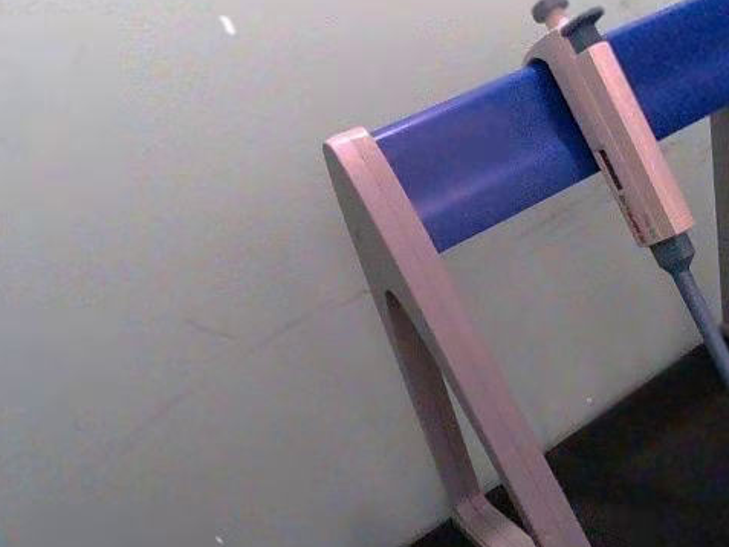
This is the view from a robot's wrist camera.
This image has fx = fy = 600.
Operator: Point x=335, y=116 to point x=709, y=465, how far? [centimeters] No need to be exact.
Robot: 31 cm
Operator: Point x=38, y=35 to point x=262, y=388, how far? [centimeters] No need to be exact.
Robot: 25 cm
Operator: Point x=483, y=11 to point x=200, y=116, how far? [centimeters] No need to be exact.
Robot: 20 cm
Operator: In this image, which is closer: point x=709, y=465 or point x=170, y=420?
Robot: Point x=709, y=465
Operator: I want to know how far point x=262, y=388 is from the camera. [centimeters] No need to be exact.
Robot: 39 cm
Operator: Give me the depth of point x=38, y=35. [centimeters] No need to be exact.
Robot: 36 cm
